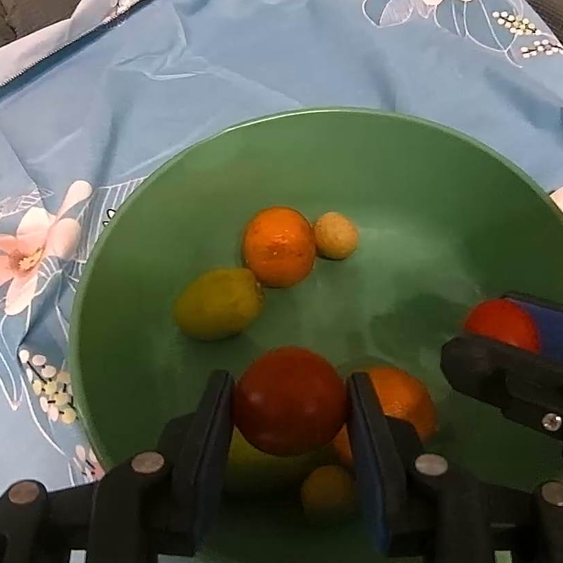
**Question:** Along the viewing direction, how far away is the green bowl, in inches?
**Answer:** Around 8.3 in.

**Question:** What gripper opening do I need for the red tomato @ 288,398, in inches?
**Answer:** Just about 1.2 in.

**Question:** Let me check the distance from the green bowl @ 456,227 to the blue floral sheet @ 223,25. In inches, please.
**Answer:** Best guess: 15.0 in.

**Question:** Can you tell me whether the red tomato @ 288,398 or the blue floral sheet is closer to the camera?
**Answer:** The red tomato, by the look of it.

